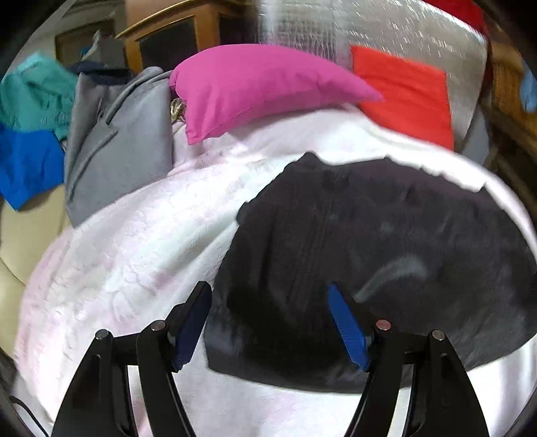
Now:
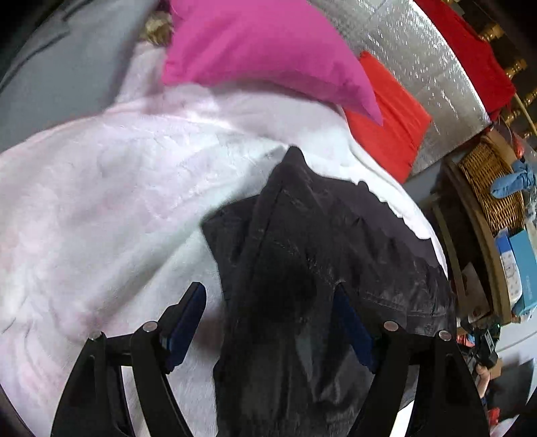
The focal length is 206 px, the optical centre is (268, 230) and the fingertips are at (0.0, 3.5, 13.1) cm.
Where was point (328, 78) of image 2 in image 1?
[300, 88]
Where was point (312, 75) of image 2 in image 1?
[286, 92]
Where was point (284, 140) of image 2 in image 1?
[304, 150]
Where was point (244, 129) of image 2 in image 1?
[272, 155]
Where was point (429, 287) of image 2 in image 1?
[482, 222]
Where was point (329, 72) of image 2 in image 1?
[298, 83]
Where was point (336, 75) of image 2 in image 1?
[306, 82]
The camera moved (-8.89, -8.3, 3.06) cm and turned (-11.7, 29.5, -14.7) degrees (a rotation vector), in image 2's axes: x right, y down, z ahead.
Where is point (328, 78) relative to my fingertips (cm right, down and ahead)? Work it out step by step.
In image 1: (300, 88)
Lens distortion: large, but it mostly cancels out here
Corrected for the turn = (300, 88) rotated by (11.7, -29.5, 14.7) degrees = (237, 15)
Disparity in x = 237 - 328 = -91 px
Pixels from centre = 237 - 268 = -31 px
Depth = (focal length * move right - pixels from centre * move ahead) / disparity = (206 * (-8.89) - (-31) * 3.06) / (-91) = (-1831.34 - (-94.86)) / (-91) = -1736.48 / (-91) = 19.1 cm
Right of the camera ~ 7.3 cm
Down from the camera ~ -18.3 cm
Offset = (right, down, depth) - fingertips = (7.3, -18.3, 19.1) - (0.0, 3.5, 13.1) = (7.3, -21.8, 6.0) cm
Between the fingers? no
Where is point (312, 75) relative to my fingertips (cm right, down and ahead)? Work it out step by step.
In image 1: (286, 92)
Lens distortion: large, but it mostly cancels out here
Corrected for the turn = (286, 92) rotated by (11.7, -29.5, 14.7) degrees = (220, 8)
Disparity in x = 220 - 312 = -92 px
Pixels from centre = 220 - 268 = -48 px
Depth = (focal length * move right - pixels from centre * move ahead) / disparity = (206 * (-8.89) - (-48) * 3.06) / (-92) = (-1831.34 - (-146.88)) / (-92) = -1684.46 / (-92) = 18.3 cm
Right of the camera ~ 5.1 cm
Down from the camera ~ -17.8 cm
Offset = (right, down, depth) - fingertips = (5.1, -17.8, 18.3) - (0.0, 3.5, 13.1) = (5.1, -21.3, 5.2) cm
Between the fingers? no
